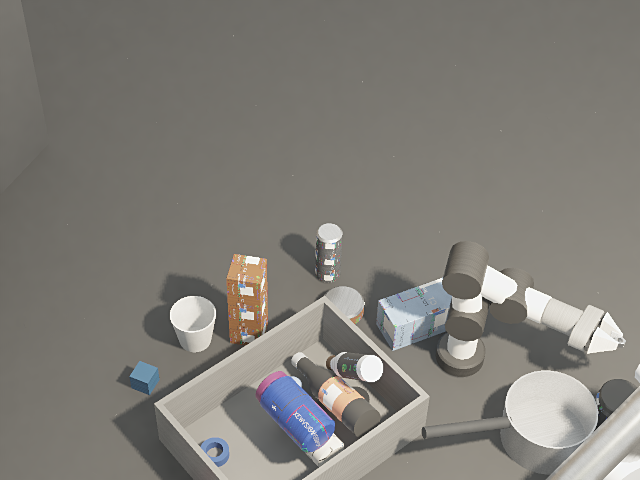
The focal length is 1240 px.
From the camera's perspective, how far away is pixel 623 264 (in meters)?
2.64

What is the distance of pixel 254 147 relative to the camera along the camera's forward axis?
9.351ft

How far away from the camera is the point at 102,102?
2939 mm

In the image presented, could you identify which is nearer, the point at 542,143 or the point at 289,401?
the point at 289,401

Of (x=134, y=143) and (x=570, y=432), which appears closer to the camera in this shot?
(x=570, y=432)

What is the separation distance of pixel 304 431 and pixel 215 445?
20.8 centimetres

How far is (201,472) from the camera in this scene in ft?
7.26

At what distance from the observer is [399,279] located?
8.534ft

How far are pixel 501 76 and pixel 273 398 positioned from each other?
1166 millimetres

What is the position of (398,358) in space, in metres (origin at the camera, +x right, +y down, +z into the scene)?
(0.156, 0.235, 2.467)

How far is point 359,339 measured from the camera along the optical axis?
2359mm

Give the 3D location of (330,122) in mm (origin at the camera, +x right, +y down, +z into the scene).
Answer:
(25, -275, 2910)

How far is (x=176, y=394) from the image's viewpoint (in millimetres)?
2258

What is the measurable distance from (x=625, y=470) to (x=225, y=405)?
2.465ft

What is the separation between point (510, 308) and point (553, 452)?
0.28 meters

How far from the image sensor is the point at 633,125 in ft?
9.59

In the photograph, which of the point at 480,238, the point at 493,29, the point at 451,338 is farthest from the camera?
the point at 493,29
